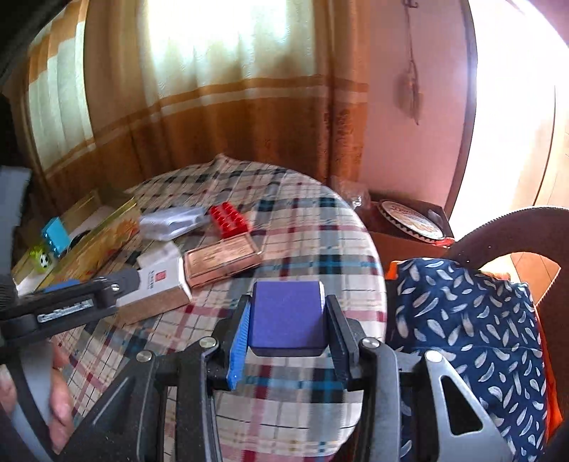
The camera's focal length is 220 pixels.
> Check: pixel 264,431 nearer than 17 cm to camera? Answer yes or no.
yes
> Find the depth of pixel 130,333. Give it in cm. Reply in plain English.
Seen from the camera, pixel 130,333 lies at a depth of 15.5 cm.
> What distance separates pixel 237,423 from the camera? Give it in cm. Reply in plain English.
From where the picture was taken, pixel 237,423 is about 9.9 cm away.
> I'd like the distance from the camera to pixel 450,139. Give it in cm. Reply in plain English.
Looking through the camera, pixel 450,139 is about 58.8 cm away.
